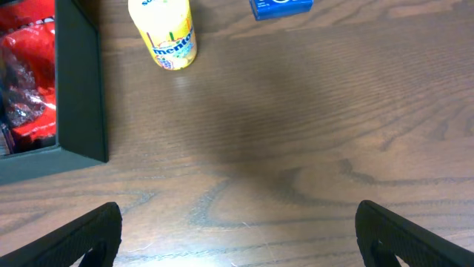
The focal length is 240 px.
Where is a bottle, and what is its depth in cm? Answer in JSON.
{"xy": [161, 18], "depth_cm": 21.8}
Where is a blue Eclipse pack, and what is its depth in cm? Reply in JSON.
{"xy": [264, 12], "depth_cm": 30.8}
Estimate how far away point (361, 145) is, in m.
0.278
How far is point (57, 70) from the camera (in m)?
0.208
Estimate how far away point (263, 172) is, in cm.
26.6
